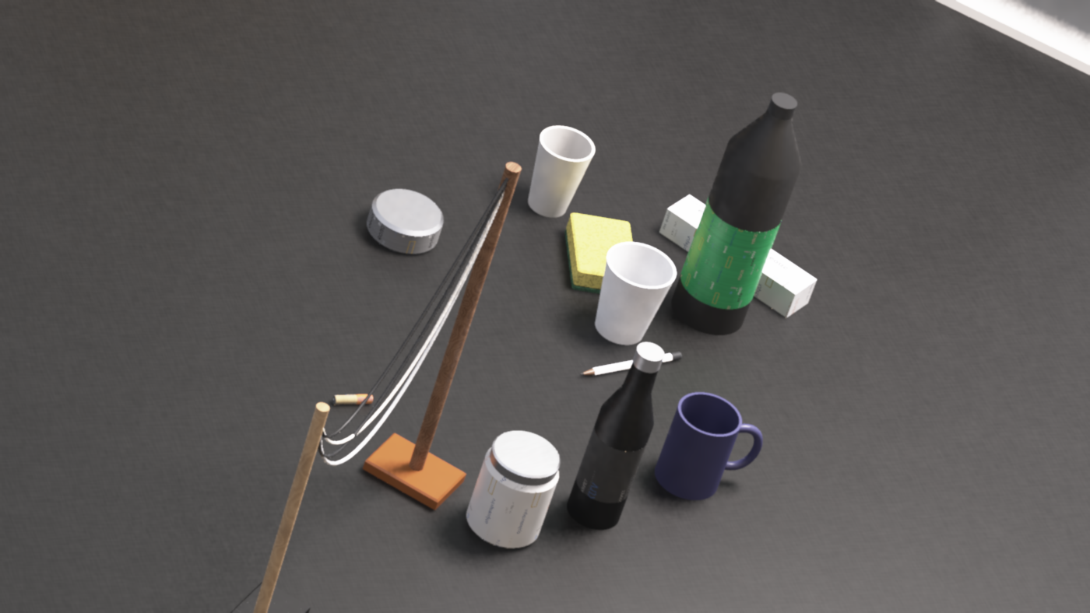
Input: How long do you think the jar is in centimetres?
Output: 13 centimeters
Input: How wide is the cup @ (558, 169), for grasping purposes in centimetres?
Output: 6 centimeters
Input: Please tell me how long the cup @ (558, 169) is. (Unit: centimetres)
Output: 11 centimeters
Input: Any idea how wide the jar is in centimetres?
Output: 8 centimeters
